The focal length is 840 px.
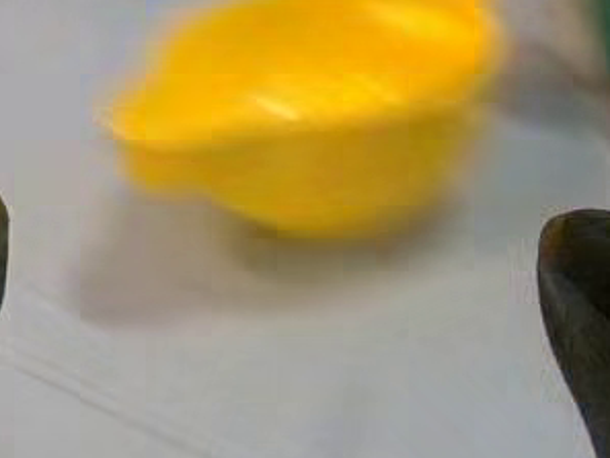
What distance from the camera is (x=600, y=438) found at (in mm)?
94

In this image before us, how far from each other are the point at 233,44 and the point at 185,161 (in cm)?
8.2

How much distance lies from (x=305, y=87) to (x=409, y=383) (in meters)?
0.124

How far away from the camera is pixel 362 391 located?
0.215 m

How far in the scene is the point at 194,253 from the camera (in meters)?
0.263

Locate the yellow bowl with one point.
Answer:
[317, 101]

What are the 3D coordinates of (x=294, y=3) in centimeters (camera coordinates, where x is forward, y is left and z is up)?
(29.2, 0.4, 8.0)

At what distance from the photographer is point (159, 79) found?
25.5cm

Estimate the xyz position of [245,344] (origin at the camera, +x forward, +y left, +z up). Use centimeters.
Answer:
(23.2, 1.7, -3.1)

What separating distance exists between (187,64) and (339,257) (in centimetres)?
8.1

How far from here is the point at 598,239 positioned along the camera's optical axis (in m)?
0.093

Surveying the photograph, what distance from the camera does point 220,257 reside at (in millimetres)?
261

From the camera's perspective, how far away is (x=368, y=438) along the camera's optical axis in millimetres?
204

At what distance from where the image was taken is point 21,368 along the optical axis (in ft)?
0.751

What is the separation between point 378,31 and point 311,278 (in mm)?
98
